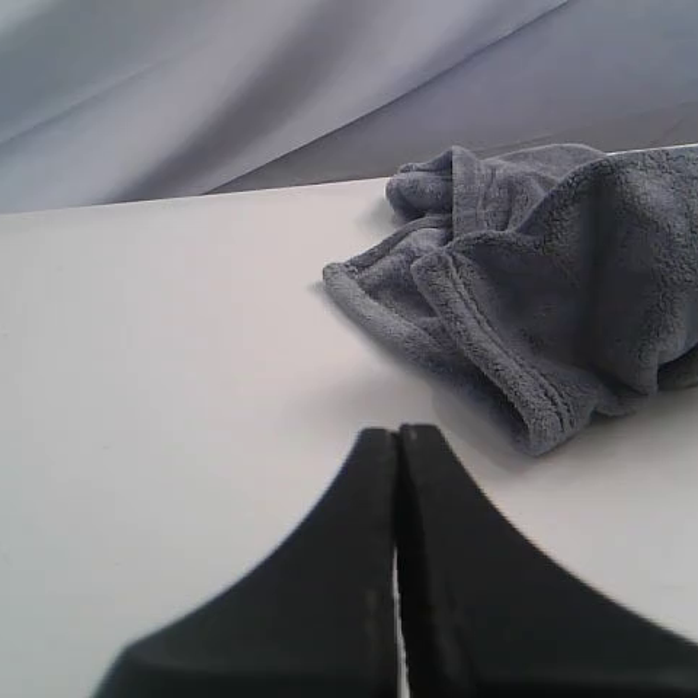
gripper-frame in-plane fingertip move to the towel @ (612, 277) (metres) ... 0.11 to the right / 0.03 down
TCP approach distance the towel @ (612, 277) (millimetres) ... 236
